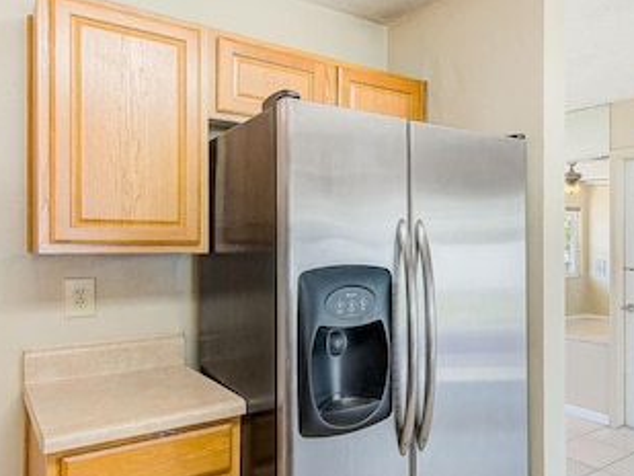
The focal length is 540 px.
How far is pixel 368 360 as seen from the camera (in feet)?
5.34

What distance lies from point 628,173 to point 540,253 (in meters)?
2.36

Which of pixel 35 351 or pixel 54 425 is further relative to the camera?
pixel 35 351

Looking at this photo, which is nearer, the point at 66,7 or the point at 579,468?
the point at 66,7

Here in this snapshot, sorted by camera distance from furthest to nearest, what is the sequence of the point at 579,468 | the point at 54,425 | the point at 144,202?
the point at 579,468 > the point at 144,202 > the point at 54,425

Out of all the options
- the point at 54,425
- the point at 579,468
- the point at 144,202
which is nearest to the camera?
the point at 54,425

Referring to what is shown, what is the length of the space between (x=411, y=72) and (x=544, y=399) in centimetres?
157

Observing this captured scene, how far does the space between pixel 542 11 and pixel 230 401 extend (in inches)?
65.9

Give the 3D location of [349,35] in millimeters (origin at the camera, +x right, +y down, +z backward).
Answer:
(180, -955, -2600)

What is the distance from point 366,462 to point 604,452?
8.43 feet

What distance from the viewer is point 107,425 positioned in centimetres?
148

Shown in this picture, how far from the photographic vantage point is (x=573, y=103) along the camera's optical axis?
384 cm

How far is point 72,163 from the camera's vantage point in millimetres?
1772

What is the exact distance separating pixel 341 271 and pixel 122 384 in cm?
86

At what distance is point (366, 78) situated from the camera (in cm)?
226

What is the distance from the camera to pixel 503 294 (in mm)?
1766

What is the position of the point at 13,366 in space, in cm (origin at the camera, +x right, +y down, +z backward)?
(-92, 41, -198)

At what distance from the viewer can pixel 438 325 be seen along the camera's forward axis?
165 cm

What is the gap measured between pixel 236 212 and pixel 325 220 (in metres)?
0.38

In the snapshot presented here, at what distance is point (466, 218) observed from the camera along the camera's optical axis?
172 cm

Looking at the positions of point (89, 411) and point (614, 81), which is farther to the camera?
point (614, 81)

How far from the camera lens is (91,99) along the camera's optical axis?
1.79 metres

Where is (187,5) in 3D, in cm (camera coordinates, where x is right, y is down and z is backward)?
(-46, -89, -225)
